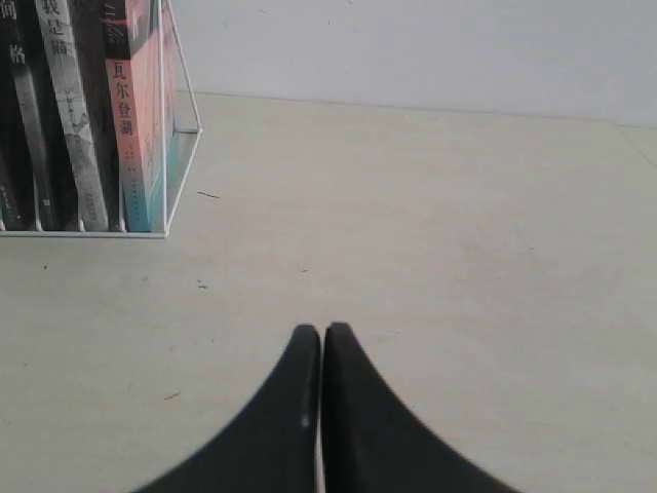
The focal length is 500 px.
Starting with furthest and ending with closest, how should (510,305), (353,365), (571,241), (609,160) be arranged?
(609,160) → (571,241) → (510,305) → (353,365)

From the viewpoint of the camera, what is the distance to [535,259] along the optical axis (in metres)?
0.433

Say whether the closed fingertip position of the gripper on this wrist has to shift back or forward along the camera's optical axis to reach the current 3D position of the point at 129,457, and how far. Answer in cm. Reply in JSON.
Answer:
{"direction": "forward", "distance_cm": 15.1}

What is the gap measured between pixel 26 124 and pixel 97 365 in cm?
17.5

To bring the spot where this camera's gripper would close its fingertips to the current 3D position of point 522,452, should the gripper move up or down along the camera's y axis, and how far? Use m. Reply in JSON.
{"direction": "down", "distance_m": 0.097}

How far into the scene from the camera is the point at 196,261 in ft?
1.314

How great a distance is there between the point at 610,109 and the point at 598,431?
1.602 ft

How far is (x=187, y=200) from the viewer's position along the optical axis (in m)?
0.466

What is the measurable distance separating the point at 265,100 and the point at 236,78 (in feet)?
0.146

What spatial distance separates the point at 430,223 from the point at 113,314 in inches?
10.86

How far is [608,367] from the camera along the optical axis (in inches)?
13.55

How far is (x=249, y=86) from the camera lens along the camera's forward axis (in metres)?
0.657

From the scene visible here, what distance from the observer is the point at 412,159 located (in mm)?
562

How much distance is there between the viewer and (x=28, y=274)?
1.229ft

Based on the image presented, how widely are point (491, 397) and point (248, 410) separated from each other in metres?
0.276

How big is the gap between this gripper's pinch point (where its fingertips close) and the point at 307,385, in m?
0.033

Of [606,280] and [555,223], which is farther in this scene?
[555,223]

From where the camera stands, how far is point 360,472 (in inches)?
2.47

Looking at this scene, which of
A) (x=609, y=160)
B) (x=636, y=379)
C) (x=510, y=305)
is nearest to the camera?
(x=636, y=379)

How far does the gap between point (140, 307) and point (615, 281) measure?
37.1 cm

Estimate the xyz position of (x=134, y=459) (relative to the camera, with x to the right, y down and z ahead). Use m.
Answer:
(-0.102, 0.124, 0.270)

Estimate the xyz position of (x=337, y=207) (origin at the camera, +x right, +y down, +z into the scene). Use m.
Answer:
(0.009, -0.016, 0.475)

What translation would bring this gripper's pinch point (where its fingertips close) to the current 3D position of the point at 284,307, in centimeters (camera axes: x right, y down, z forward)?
(-3.0, 2.8, 24.7)

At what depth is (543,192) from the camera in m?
0.523

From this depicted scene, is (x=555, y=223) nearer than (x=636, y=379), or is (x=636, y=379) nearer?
(x=636, y=379)

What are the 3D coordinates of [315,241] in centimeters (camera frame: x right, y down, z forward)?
(-1.0, 1.4, 43.3)
